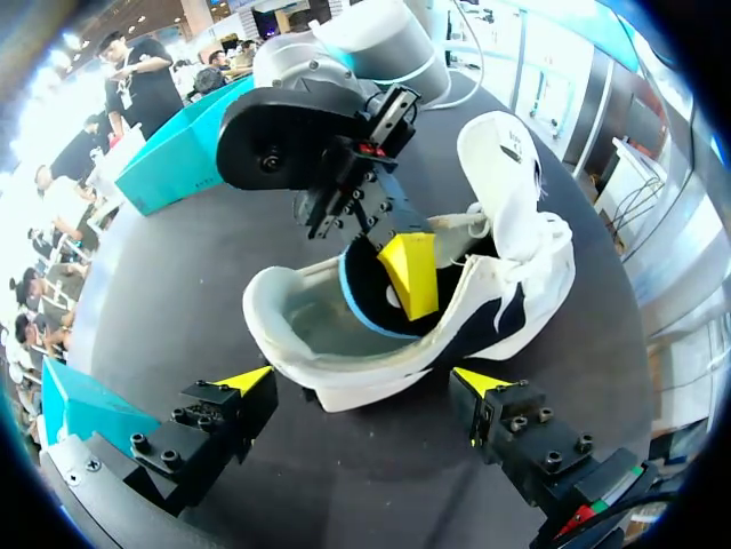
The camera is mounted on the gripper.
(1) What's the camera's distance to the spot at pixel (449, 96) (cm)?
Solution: 46.4 centimetres
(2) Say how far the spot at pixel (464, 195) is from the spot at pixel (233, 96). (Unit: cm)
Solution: 49.7 centimetres
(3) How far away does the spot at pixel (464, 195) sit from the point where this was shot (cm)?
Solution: 28.0 centimetres
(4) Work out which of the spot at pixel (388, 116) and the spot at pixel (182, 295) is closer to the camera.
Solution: The spot at pixel (388, 116)
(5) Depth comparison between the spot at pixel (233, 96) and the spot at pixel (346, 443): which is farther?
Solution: The spot at pixel (233, 96)
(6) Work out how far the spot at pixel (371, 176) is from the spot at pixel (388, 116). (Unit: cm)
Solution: 3.6 centimetres
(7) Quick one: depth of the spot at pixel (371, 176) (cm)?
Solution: 11.8 centimetres
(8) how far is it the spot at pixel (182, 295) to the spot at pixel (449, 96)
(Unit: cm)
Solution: 71.2 centimetres
